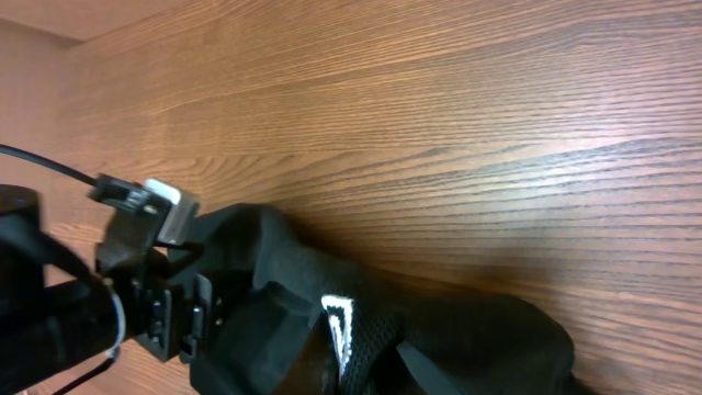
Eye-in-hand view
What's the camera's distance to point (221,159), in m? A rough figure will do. 0.50 meters
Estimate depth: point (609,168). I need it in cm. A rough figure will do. 28 centimeters
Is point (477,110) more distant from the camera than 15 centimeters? Yes
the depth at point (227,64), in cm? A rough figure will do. 51 centimeters
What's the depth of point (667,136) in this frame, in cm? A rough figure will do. 26 centimeters
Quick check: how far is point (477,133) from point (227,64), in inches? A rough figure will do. 14 inches
